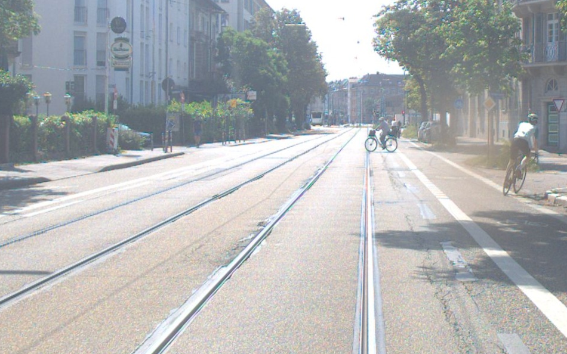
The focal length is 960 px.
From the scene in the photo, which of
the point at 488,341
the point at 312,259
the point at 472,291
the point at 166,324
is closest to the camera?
the point at 488,341

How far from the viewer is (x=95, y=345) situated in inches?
259

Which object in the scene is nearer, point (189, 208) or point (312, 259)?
point (312, 259)

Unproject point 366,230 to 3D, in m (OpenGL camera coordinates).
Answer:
(1.15, -0.71, -13.48)

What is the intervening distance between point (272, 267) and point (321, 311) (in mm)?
2430

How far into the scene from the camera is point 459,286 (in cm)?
890

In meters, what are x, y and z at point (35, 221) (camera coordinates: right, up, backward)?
(-3.77, -0.64, -15.14)

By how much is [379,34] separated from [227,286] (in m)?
56.4

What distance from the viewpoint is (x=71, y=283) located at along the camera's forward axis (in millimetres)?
9084

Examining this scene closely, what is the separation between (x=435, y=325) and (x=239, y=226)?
283 inches

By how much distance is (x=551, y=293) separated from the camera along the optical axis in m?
8.41

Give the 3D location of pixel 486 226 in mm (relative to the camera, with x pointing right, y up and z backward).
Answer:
(3025, -709, -14256)

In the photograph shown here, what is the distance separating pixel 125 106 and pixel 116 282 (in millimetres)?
54491

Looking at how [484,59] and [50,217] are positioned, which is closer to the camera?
[50,217]

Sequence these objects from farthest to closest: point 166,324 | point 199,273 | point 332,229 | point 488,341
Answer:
point 332,229 → point 199,273 → point 166,324 → point 488,341

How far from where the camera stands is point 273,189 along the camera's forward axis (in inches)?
875

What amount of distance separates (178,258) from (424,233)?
3.84 meters

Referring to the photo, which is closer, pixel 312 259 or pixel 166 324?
pixel 166 324

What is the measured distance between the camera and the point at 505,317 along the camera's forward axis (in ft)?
24.1

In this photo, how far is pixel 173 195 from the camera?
20.3m

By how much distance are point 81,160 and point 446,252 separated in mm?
26898

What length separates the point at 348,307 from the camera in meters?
7.94

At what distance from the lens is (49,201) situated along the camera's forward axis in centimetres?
1913
